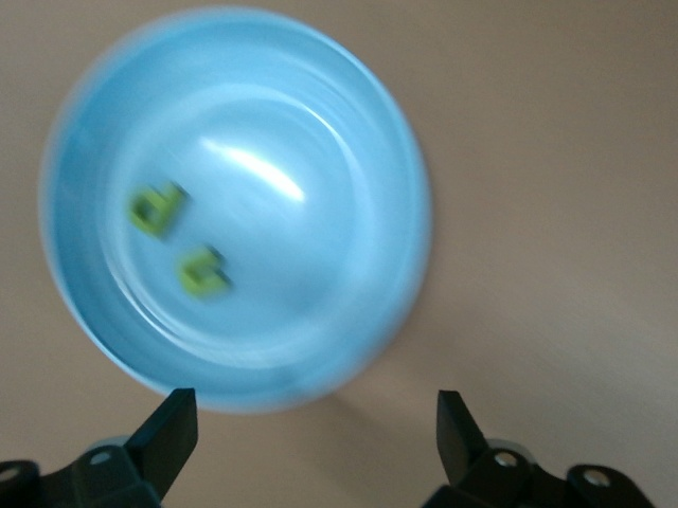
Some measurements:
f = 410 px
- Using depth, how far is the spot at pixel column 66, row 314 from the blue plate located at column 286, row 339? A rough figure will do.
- 0.14 m.
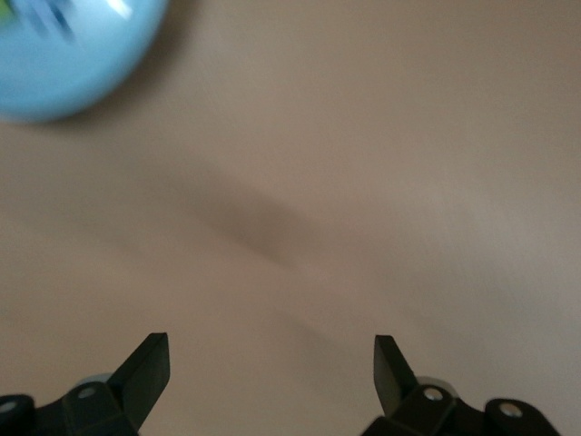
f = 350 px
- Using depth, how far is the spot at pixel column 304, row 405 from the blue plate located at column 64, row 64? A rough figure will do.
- 0.28 m.
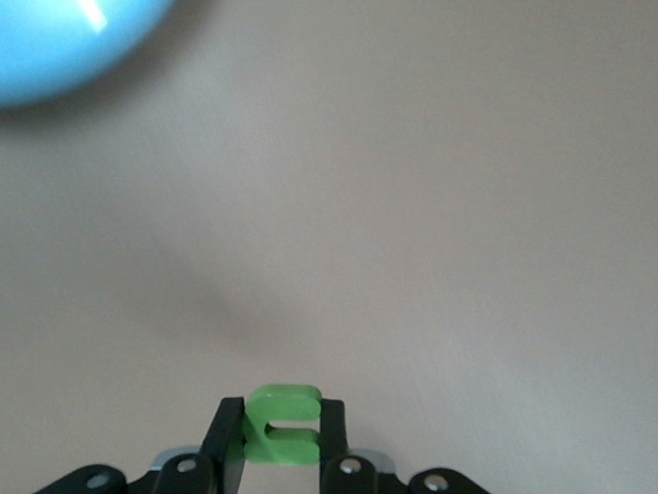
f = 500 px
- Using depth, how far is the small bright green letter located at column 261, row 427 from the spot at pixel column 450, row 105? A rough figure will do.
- 0.17 m.
